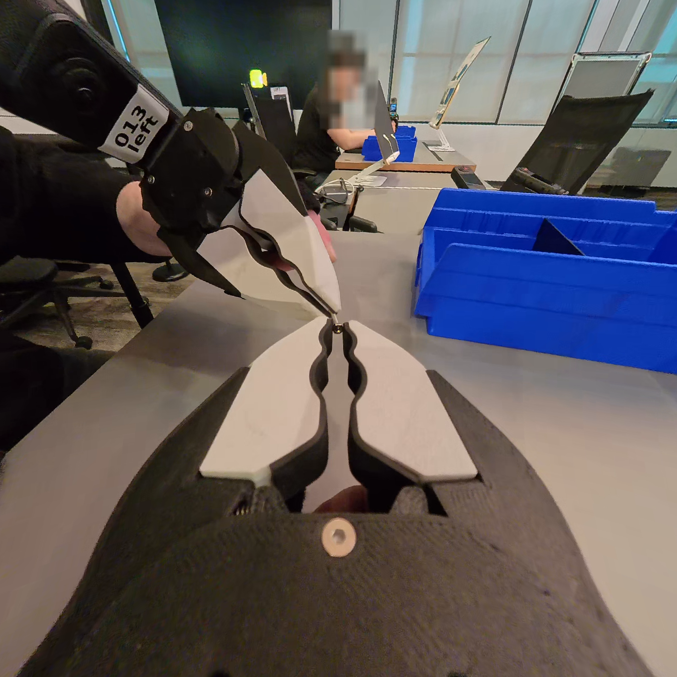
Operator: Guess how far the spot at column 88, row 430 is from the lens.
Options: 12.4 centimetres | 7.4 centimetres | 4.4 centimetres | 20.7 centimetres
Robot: 20.7 centimetres
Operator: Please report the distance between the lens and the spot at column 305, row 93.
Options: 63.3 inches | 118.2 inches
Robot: 118.2 inches
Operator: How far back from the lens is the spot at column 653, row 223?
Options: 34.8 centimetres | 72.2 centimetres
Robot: 34.8 centimetres
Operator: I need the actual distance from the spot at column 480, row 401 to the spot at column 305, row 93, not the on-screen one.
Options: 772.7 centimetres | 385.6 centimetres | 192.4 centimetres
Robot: 385.6 centimetres
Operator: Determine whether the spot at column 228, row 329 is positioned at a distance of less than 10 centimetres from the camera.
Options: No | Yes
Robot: No
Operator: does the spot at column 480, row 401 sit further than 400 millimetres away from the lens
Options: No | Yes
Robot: No
